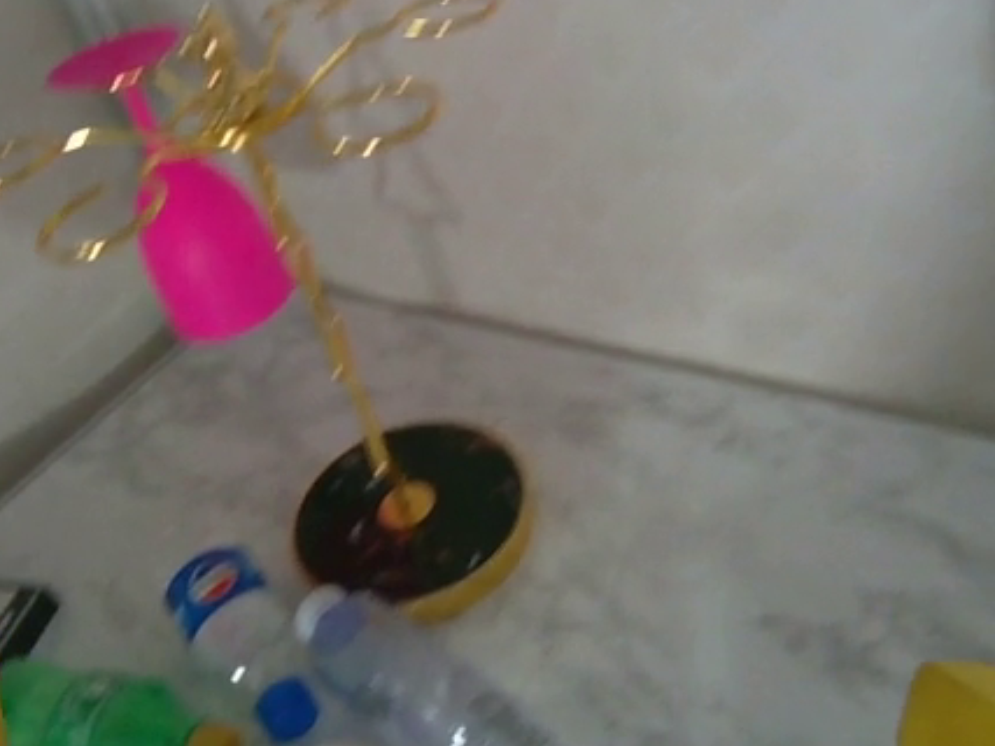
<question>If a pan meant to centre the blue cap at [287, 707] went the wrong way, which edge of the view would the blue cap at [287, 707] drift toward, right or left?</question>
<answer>Left.</answer>
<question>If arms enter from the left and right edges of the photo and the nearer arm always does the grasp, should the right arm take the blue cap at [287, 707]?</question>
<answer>No.</answer>
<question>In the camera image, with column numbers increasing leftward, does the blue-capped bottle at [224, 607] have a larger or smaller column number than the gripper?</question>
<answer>Larger.</answer>
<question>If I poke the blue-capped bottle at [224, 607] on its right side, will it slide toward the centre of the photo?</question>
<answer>No.</answer>
